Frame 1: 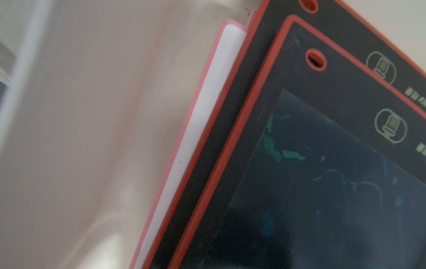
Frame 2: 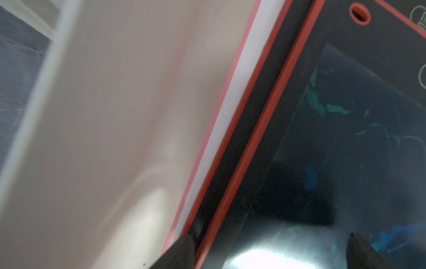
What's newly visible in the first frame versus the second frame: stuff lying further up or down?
up

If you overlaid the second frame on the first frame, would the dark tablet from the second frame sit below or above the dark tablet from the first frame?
above

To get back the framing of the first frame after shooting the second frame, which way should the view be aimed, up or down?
up

